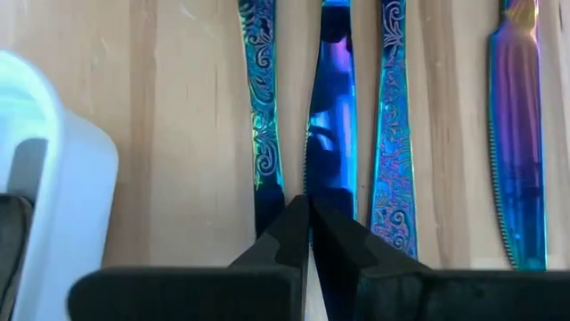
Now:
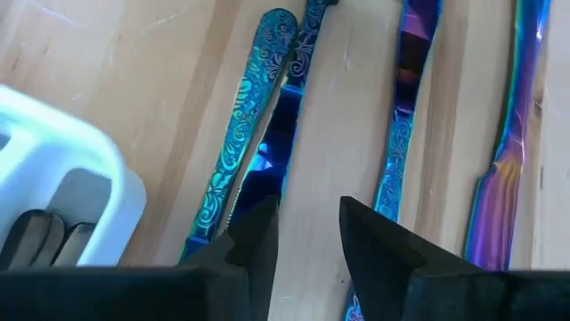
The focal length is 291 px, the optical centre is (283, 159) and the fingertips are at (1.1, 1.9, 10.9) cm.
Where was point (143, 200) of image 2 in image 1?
[114, 158]
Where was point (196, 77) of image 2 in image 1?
[135, 2]
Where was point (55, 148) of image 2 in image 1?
out of view
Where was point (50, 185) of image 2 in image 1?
[2, 166]
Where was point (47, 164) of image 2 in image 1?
out of view
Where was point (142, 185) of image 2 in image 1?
[110, 141]
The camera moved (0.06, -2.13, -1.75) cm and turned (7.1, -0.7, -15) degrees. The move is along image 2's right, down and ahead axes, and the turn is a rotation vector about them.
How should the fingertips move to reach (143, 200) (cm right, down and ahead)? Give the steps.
In image 1: (114, 158)
Lens distortion: small
With the camera's turn undone = (114, 158) rotated by (-7.1, 0.7, 15) degrees = (120, 151)
Shift in y = 151 - 200 = -49 px
Pixels from centre = 151 - 159 = -8 px
Depth = (focal length × move down - pixels from centre × move ahead) / shift = (291 × (-2.13) - (-8) × (-1.75)) / (-49) = (-619.83 - 14) / (-49) = -633.83 / (-49) = 12.9 cm
Right of the camera = (x - centre x) × depth / focal length = (143 - 283) × 12.9 / 291 = -6.2 cm
Down from the camera = (y - centre y) × depth / focal length = (200 - 159) × 12.9 / 291 = 1.8 cm
From the fingertips = (right, down, depth) - fingertips = (-6.2, 1.8, 12.9) - (1.1, 1.9, 10.9) = (-7.3, -0.1, 2.0) cm
If I closed now, would that point be between the fingertips? no
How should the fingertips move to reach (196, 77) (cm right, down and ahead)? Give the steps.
In image 1: (135, 2)
Lens distortion: small
With the camera's turn undone = (135, 2) rotated by (-7.1, 0.7, 15) degrees = (186, 17)
Shift in y = 17 - 77 = -60 px
Pixels from centre = 17 - 159 = -142 px
Depth = (focal length × move down - pixels from centre × move ahead) / shift = (291 × (-2.13) - (-142) × (-1.75)) / (-60) = (-619.83 - 248.5) / (-60) = -868.33 / (-60) = 14.5 cm
Right of the camera = (x - centre x) × depth / focal length = (196 - 283) × 14.5 / 291 = -4.3 cm
Down from the camera = (y - centre y) × depth / focal length = (77 - 159) × 14.5 / 291 = -4.1 cm
From the fingertips = (right, down, depth) - fingertips = (-4.3, -4.1, 14.5) - (1.1, 1.9, 10.9) = (-5.4, -6.0, 3.6) cm
If I closed now, would that point be between the fingertips? no
